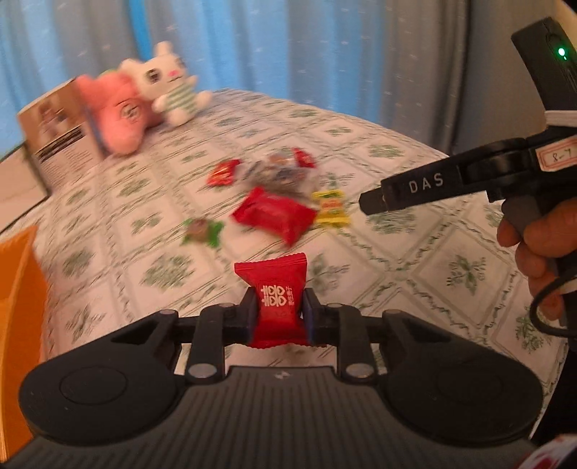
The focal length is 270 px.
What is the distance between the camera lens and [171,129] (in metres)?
0.475

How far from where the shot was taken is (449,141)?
1.038 m

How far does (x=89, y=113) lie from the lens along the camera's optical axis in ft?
1.286

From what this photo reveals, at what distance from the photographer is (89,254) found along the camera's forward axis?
0.823ft

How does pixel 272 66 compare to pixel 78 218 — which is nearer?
pixel 78 218

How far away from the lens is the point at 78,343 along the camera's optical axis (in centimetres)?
17.2

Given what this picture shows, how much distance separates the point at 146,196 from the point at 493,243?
39.8 centimetres

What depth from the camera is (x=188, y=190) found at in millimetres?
312

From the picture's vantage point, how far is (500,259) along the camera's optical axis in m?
0.186

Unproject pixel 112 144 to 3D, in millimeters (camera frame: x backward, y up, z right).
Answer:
(-402, 150, -306)

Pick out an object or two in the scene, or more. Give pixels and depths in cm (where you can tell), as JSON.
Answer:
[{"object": "small red candy", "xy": [277, 299], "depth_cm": 13.7}, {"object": "yellow candy", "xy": [330, 209], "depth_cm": 24.5}, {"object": "big red snack packet", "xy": [272, 215], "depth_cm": 22.9}, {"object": "clear packet", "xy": [278, 173]}, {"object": "green-wrapped candy", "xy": [202, 231], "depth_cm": 24.1}]

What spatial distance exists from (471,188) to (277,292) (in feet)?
0.370

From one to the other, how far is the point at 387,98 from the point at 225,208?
983 mm

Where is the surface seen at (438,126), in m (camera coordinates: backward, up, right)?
(-1.013, 0.462, 0.718)

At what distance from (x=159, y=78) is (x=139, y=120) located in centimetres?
9.3

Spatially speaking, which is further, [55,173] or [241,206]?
[55,173]

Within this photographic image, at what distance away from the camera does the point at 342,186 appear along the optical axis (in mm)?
285

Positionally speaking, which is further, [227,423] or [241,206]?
[241,206]
